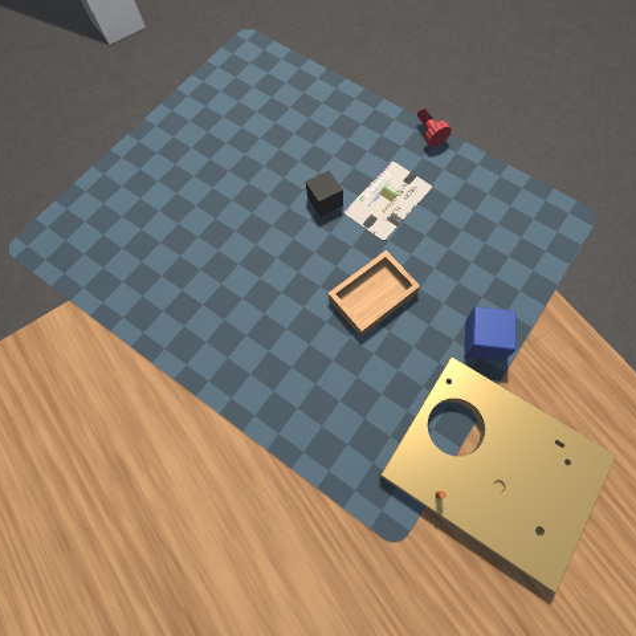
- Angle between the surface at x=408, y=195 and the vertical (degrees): 90
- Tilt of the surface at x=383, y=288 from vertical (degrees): 90
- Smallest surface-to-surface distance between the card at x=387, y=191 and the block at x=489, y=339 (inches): 4.5
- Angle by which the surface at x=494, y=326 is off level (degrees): 0
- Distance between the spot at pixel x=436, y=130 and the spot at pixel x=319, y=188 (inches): 5.6
